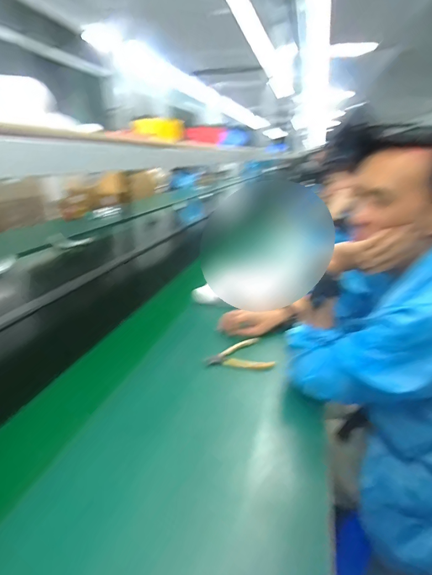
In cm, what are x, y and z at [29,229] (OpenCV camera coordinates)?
(-120.5, -37.2, 215.7)

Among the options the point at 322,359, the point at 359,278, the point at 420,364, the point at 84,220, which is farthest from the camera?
the point at 84,220

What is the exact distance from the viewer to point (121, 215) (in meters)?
2.402

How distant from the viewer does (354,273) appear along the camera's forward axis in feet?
2.776

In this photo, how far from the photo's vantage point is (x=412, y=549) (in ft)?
2.198

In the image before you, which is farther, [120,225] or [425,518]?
[120,225]

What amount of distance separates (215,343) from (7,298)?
6.767ft

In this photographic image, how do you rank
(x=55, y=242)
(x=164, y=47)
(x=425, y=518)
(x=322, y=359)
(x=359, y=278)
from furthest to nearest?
(x=164, y=47)
(x=55, y=242)
(x=359, y=278)
(x=425, y=518)
(x=322, y=359)

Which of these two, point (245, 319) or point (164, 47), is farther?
point (164, 47)

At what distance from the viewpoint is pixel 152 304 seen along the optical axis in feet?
3.282

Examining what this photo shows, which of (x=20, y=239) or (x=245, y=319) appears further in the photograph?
(x=20, y=239)

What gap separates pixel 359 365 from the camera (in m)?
0.562

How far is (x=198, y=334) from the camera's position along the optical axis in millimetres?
865

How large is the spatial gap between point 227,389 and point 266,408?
92 mm

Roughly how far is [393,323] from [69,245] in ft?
5.239

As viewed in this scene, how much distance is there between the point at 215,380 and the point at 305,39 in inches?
96.61

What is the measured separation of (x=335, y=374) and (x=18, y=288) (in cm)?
231.3

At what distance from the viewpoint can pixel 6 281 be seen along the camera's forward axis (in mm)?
2256

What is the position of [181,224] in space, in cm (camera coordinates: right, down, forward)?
(-28.8, -52.3, 279.1)

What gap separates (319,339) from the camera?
61.8cm

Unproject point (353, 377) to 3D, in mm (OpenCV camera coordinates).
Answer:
(233, 152, 567)

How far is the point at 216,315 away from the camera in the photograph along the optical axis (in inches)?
37.09

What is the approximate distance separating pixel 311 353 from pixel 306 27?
2.162 metres
